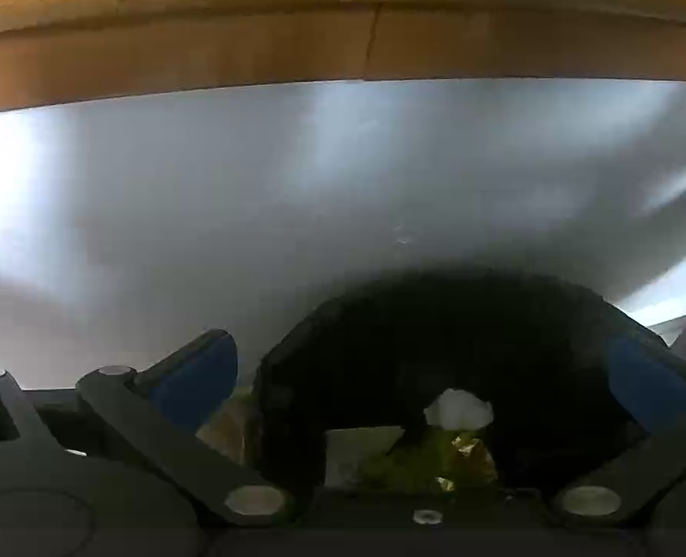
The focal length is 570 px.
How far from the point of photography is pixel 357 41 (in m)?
0.157

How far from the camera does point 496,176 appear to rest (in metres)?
0.280

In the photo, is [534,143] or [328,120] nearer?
[328,120]

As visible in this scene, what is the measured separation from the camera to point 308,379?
0.367 meters

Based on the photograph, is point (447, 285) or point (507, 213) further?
point (447, 285)

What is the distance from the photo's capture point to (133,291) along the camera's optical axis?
310 millimetres

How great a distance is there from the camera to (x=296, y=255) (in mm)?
309

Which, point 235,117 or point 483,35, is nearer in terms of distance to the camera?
point 483,35

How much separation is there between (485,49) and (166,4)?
0.101 meters

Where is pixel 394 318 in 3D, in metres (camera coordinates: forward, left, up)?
(0.376, -0.033, -0.026)

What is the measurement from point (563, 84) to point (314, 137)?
0.348 ft

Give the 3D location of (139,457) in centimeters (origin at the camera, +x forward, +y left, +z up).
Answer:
(7.4, 2.8, -2.5)

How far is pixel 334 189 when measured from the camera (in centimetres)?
25.9

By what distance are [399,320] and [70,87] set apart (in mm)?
268

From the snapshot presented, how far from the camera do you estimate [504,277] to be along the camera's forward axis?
37.7 centimetres

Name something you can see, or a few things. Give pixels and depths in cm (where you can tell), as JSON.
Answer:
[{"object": "smooth white panel", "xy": [353, 172], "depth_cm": 24.9}, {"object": "small white crumpled tissue", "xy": [457, 409]}, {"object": "crinkled gold foil wrapper", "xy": [434, 461]}]

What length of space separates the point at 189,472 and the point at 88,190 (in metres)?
0.182

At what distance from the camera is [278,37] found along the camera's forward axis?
0.489 feet
